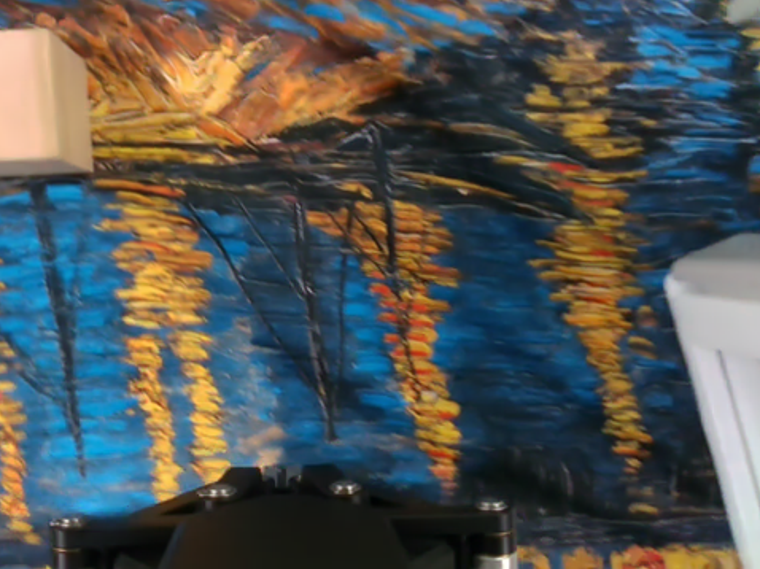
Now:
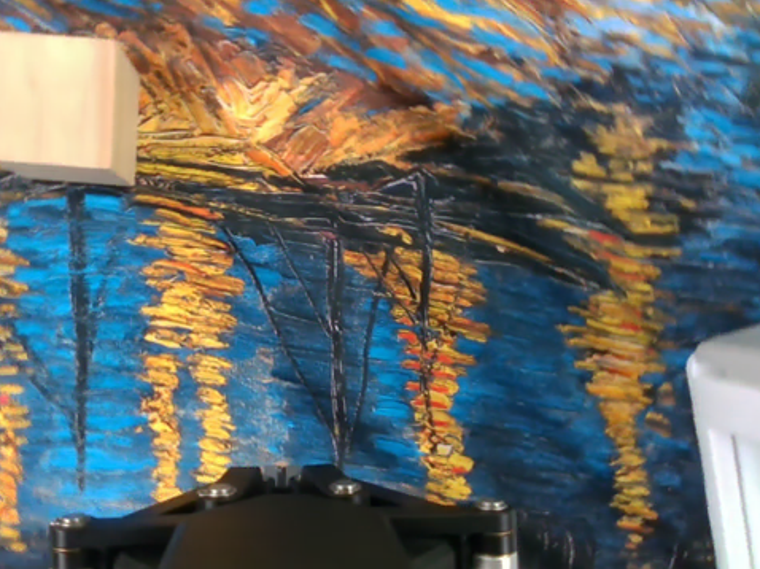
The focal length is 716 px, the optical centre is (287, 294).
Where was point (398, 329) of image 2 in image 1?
[370, 284]
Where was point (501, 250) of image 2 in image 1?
[464, 192]
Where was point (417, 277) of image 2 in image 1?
[382, 229]
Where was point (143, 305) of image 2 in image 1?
[118, 289]
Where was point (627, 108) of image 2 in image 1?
[576, 34]
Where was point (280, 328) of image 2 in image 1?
[253, 296]
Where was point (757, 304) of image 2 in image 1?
[731, 215]
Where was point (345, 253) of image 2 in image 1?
[309, 214]
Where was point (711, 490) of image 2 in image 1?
[703, 407]
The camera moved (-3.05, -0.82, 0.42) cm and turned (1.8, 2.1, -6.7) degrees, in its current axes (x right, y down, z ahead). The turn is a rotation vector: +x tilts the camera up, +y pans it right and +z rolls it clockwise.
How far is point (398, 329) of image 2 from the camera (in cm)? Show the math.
Match in image 1: (370, 284)
Lens distortion: small
With the camera's turn undone = (370, 284) rotated by (-1.8, -2.1, 6.7) degrees = (343, 315)
Shift in x = 343 - 398 = -55 px
Pixels from centre = 343 - 287 = 56 px
Depth = (focal length * move right - pixels from centre * move ahead) / shift = (716 * (-3.05) - 56 * 0.42) / (-55) = (-2183.8 - 23.52) / (-55) = -2207.32 / (-55) = 40.1 cm
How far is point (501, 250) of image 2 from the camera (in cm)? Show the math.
Match in image 1: (464, 192)
Lens distortion: small
With the camera's turn undone = (464, 192) rotated by (-1.8, -2.1, 6.7) degrees = (445, 235)
Shift in x = 445 - 501 = -56 px
Pixels from centre = 445 - 287 = 158 px
Depth = (focal length * move right - pixels from centre * move ahead) / shift = (716 * (-3.05) - 158 * 0.42) / (-56) = (-2183.8 - 66.36) / (-56) = -2250.16 / (-56) = 40.2 cm
